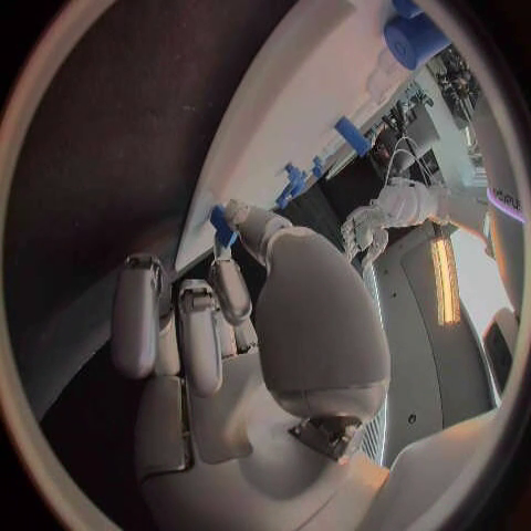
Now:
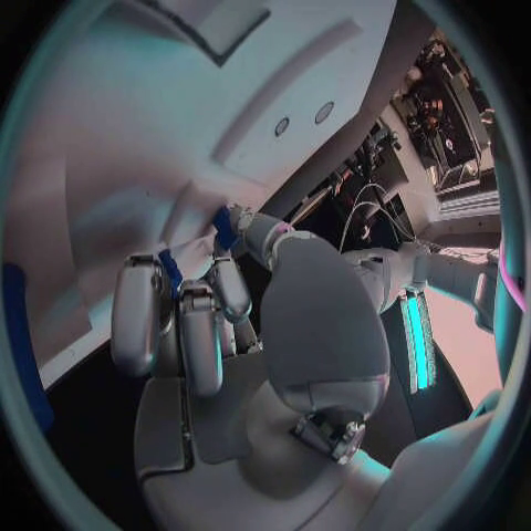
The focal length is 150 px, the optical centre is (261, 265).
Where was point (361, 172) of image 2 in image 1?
[395, 126]
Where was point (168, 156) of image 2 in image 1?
[352, 119]
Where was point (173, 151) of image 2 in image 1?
[353, 118]
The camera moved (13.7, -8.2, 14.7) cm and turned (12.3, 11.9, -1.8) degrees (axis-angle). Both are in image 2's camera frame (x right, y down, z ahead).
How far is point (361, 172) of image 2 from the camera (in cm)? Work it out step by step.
Match in image 1: (395, 126)
Lens distortion: too large to triangulate
Depth ≈ 56.8 cm
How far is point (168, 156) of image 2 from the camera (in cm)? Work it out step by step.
Match in image 1: (352, 119)
Lens distortion: too large to triangulate
Depth ≈ 5.3 cm
